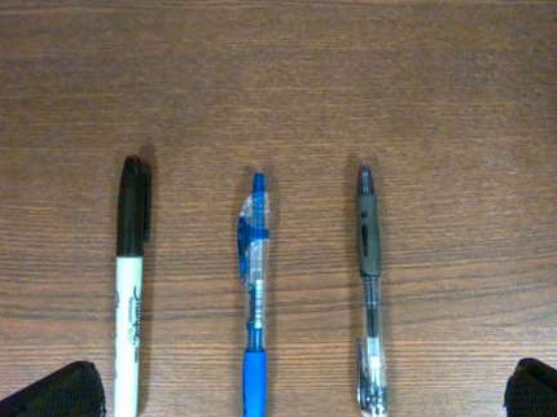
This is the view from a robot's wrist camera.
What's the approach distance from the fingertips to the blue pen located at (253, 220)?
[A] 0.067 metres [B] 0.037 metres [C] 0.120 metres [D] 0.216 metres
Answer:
C
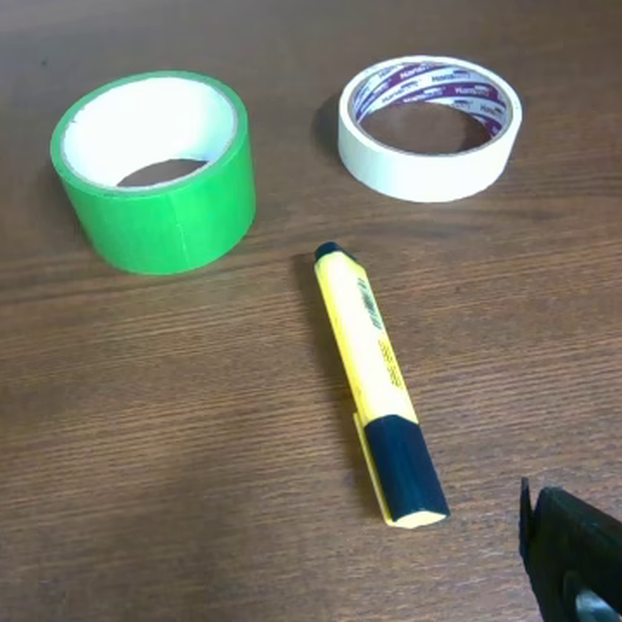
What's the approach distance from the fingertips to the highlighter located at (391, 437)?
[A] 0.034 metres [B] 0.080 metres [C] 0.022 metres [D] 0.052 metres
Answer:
B
